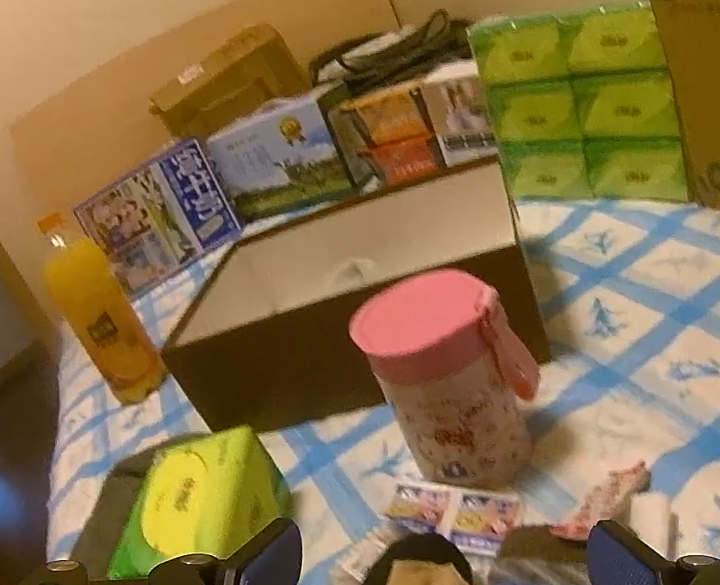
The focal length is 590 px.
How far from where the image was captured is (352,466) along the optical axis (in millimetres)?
484

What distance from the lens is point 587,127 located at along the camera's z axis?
694 millimetres

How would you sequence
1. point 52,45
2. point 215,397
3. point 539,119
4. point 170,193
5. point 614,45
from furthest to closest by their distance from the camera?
point 52,45
point 170,193
point 539,119
point 614,45
point 215,397

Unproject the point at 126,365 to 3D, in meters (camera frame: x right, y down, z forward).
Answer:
(-0.310, 0.086, 0.749)

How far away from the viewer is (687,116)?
57.8 cm

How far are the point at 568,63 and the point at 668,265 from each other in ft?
0.945

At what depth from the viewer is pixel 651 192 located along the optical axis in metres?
0.669

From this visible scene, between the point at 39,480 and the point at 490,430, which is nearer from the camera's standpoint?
the point at 490,430

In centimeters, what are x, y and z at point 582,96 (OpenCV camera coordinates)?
(26.2, -24.9, 67.9)

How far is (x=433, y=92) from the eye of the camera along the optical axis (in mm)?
877

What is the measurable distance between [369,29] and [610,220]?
5.336ft

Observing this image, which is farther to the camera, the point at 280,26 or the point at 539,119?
the point at 280,26

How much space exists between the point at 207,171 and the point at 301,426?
0.754m

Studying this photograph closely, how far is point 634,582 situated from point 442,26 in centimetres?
182.1

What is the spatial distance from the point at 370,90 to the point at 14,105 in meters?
1.148

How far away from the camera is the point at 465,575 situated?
12.75 inches

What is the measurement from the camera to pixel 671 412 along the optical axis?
390mm

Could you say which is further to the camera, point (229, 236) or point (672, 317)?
point (229, 236)

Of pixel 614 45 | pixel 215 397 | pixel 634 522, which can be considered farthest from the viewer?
pixel 614 45

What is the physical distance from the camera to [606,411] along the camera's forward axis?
16.52 inches

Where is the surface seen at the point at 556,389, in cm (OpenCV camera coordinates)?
(15.8, 7.7, 46.3)

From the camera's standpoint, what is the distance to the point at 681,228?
1.938 ft

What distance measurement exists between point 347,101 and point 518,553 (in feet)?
3.097
